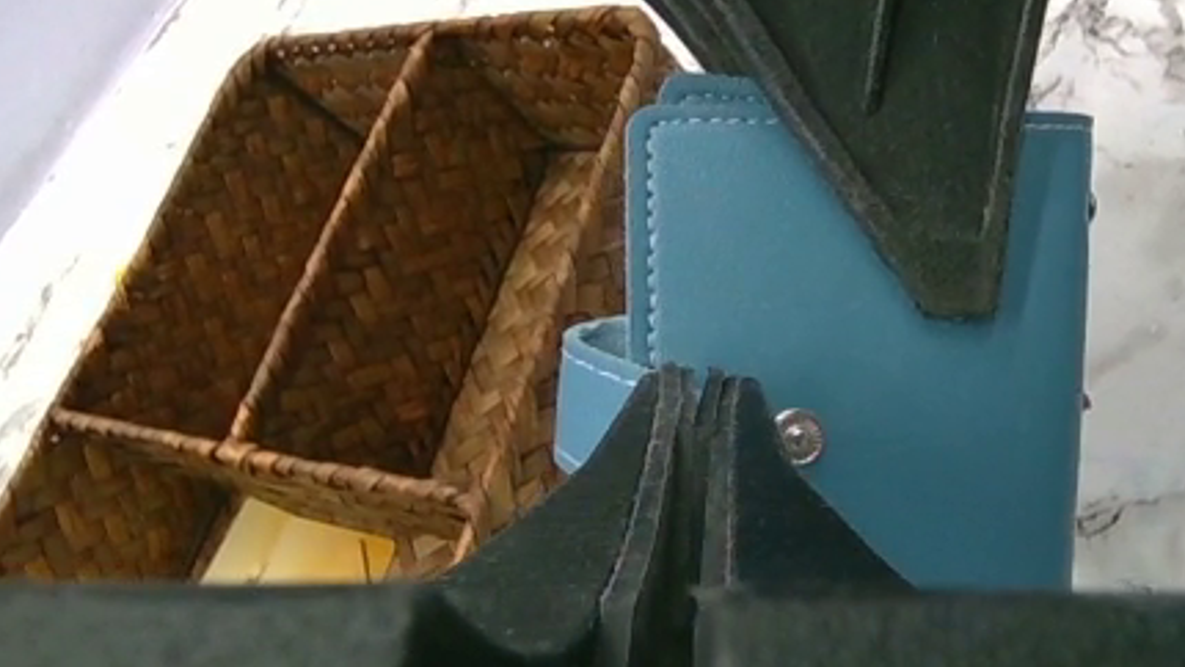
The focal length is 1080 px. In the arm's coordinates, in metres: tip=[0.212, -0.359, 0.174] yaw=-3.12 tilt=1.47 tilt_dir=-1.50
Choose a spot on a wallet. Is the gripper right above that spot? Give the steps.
Wallet: at (938, 431)
Where the gripper would land: (985, 662)
Error right in the picture: about 0.023 m (as if seen from straight overhead; perspective puts the point's pixel left of the landing spot)
Error up in the picture: about 0.007 m
Picture right, in the arm's axes = (cos(yaw), sin(yaw)) = (cos(-3.12), sin(-3.12)) = (-1.000, -0.022)
Picture up, in the arm's axes = (-sin(yaw), cos(yaw)) = (0.022, -1.000)
Move = error right * picture right + error up * picture up = 0.023 * (-1.000, -0.022) + 0.007 * (0.022, -1.000) = (-0.023, -0.008) m
Target = tip + move = (0.212, -0.359) + (-0.023, -0.008) = (0.189, -0.367) m
Distance to move = sqrt((-0.023)^2 + (-0.008)^2) = 0.024 m
Lined up (within 0.02 m)? 0.024 >= 0.02, so no
